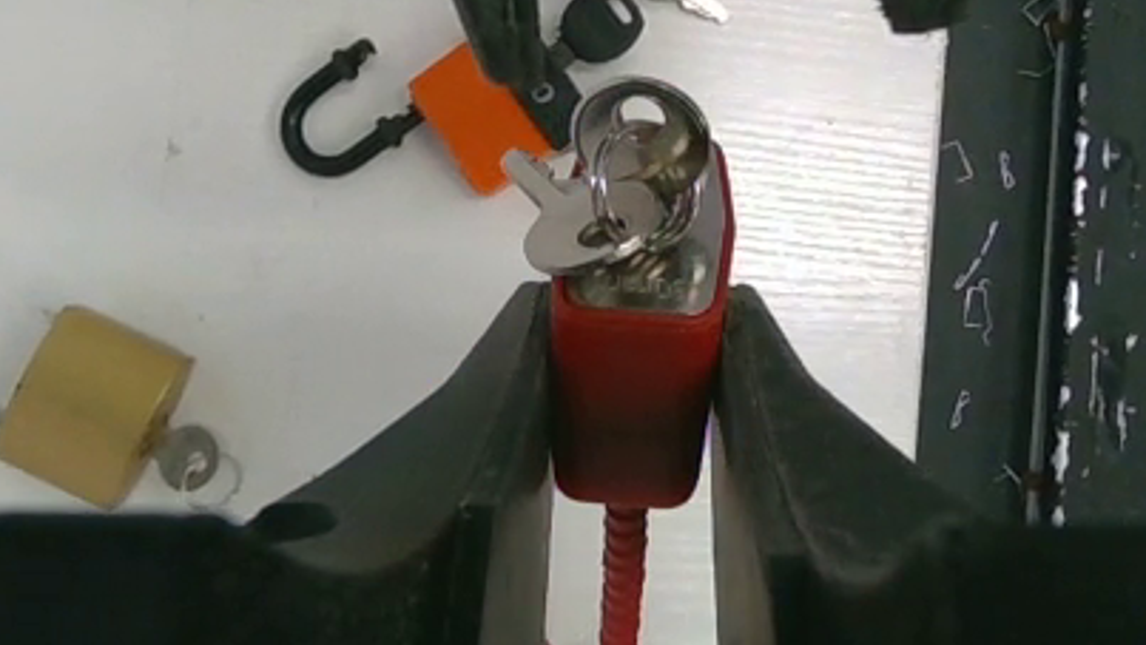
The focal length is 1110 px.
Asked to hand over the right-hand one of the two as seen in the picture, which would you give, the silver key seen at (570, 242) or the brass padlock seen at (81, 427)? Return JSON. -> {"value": "the silver key"}
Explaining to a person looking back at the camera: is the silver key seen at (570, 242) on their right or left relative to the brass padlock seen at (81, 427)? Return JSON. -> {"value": "left"}
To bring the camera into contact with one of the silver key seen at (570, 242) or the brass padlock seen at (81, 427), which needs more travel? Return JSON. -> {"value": "the brass padlock"}
